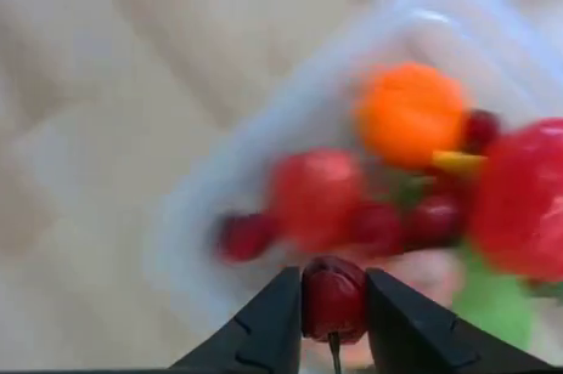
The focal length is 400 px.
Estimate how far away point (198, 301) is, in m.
0.207
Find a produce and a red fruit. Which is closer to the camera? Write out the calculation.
Produce: at (319, 186), depth ≈ 17.5 cm
Red fruit: at (248, 231), depth ≈ 19.5 cm
Compare the depths: 17.5 < 19.5
Closer to the camera: produce
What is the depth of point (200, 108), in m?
0.217
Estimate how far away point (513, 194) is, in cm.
14.6
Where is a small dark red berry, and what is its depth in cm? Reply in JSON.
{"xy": [483, 123], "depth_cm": 18.4}
